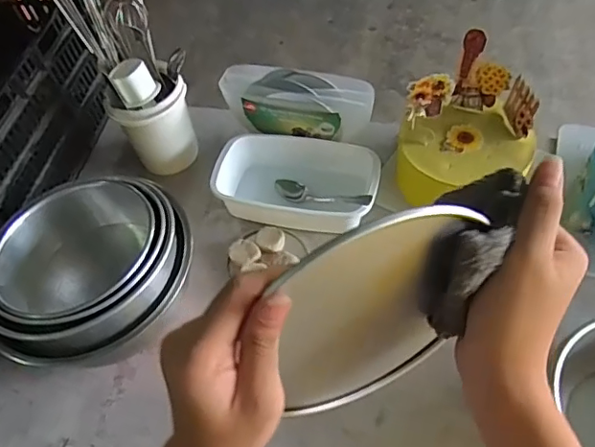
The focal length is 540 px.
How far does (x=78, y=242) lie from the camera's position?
72.6cm

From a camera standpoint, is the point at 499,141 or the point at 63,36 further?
the point at 63,36

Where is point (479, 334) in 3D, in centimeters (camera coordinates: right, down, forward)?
(8.9, 5.4, 26.4)

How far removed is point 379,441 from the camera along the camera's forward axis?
58.9 centimetres

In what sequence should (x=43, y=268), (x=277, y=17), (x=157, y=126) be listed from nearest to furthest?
1. (x=43, y=268)
2. (x=157, y=126)
3. (x=277, y=17)

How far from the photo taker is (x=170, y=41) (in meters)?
2.033

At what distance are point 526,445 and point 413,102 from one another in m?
0.546

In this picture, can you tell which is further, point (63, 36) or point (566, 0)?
point (566, 0)

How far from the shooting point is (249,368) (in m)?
0.227

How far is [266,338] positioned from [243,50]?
1902 millimetres

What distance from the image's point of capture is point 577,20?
6.546ft

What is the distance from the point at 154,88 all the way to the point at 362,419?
0.519m

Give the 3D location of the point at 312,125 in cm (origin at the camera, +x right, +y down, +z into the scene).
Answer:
(2.2, -14.4, 78.4)

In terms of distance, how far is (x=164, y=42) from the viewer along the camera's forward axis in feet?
6.623

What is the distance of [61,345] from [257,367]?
422mm

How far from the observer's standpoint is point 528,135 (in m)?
0.707

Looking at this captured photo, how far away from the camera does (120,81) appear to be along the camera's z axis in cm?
72.9

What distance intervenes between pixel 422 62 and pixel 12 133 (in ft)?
5.274

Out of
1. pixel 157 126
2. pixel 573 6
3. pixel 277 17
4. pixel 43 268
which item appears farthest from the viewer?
pixel 277 17

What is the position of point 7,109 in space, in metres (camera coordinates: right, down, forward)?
(-0.381, -0.149, 0.703)

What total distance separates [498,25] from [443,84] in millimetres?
1500

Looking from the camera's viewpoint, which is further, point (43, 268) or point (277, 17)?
point (277, 17)

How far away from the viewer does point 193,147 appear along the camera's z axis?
86.3cm
